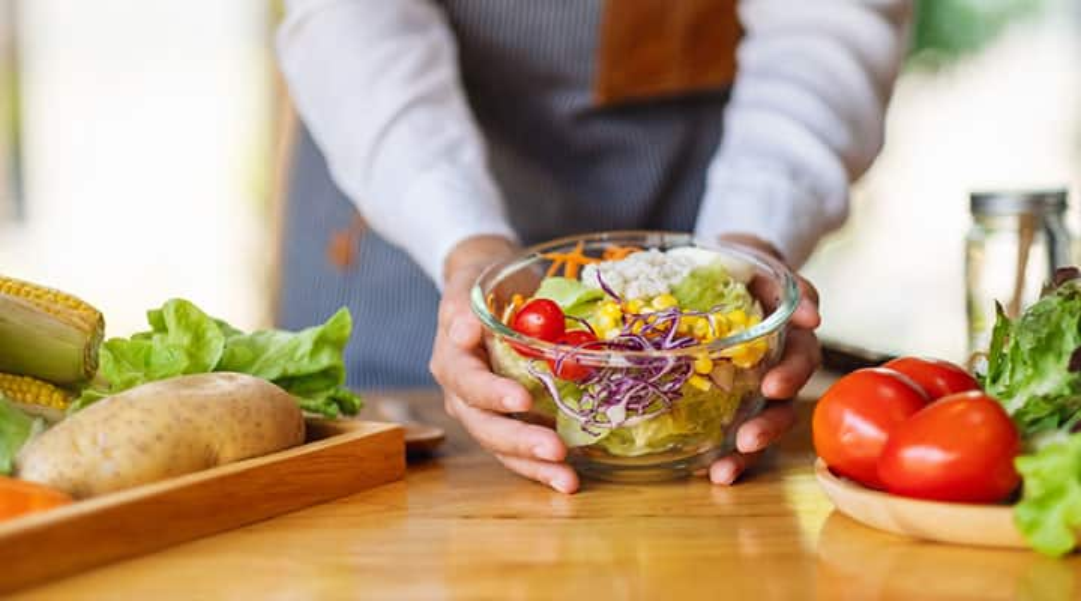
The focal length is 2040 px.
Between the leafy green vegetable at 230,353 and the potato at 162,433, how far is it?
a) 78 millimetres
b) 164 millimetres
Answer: b
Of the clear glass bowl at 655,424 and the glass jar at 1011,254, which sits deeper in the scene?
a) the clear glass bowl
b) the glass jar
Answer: b
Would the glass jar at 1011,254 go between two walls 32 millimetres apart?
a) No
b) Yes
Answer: a
